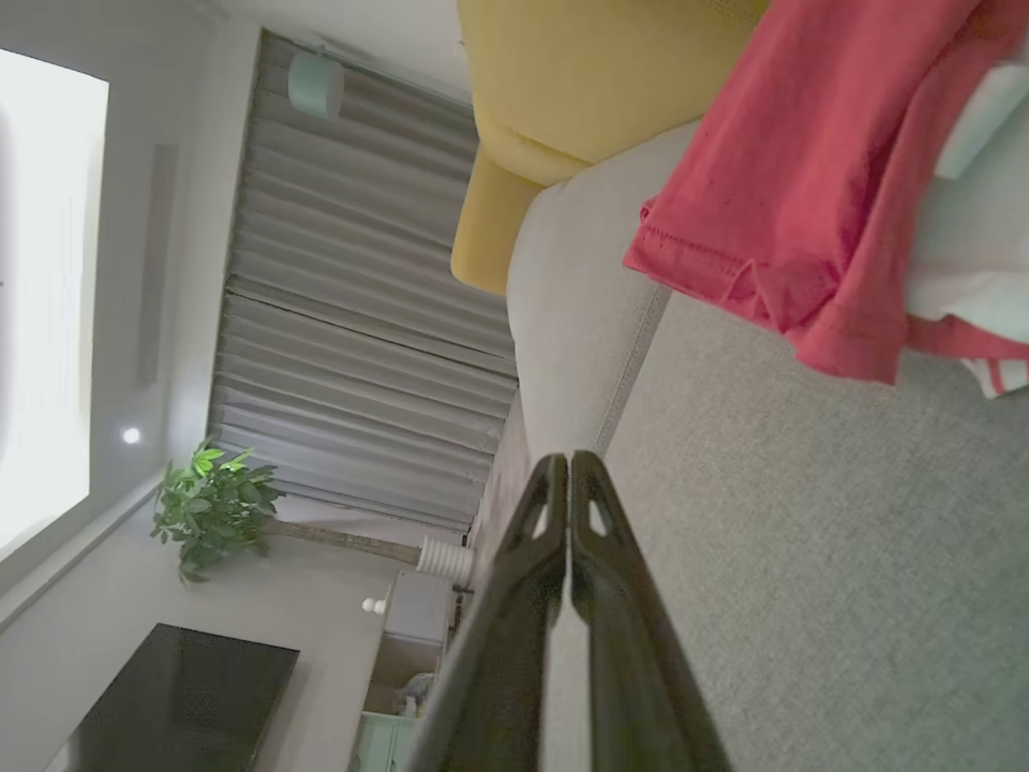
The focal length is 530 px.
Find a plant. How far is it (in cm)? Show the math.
Pixel: (217, 496)
Edge pixels: (195, 581), (232, 459)
Size in pixels = sqrt((232 - 195)^2 + (581 - 459)^2) = 127 px
True size: about 72.8 cm
Depth = focal length * true size / size in pixels = 530 * 72.8 / 127 = 303.8 cm
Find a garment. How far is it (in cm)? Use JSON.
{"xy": [774, 237], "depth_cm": 17.6}
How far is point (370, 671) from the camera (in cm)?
258.2
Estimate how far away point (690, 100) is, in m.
0.589
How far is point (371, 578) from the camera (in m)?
3.394
